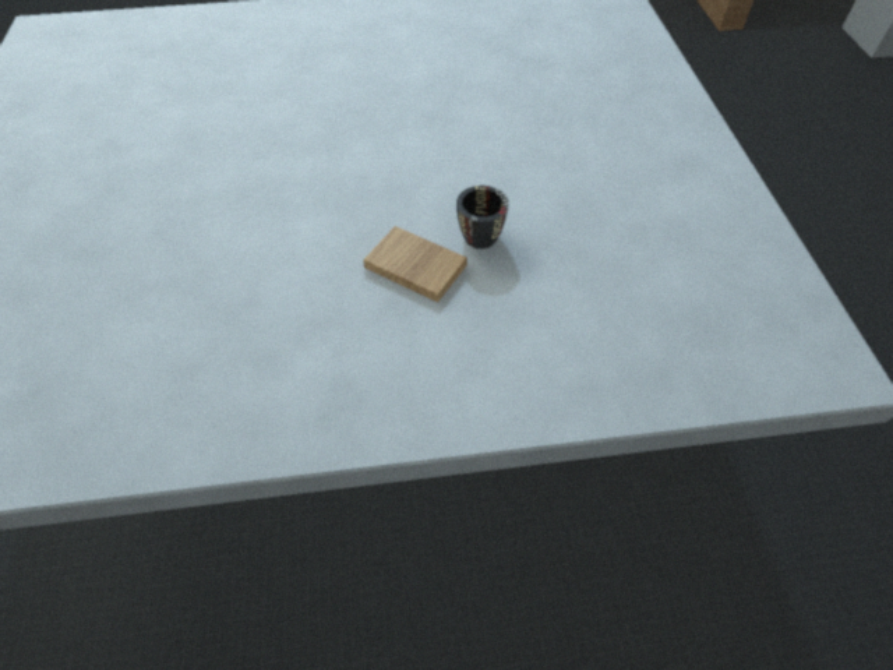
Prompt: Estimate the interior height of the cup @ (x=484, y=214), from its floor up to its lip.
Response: Approx. 4 cm.

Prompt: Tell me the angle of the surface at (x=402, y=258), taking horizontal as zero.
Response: Approx. 0 degrees.

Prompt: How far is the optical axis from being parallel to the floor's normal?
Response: Approx. 36 degrees.

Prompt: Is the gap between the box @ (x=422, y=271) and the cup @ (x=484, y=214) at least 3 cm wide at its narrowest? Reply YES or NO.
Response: NO.

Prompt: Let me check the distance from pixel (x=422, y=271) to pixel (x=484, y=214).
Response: Approx. 9 cm.

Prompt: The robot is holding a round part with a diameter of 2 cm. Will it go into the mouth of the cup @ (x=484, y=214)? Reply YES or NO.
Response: YES.

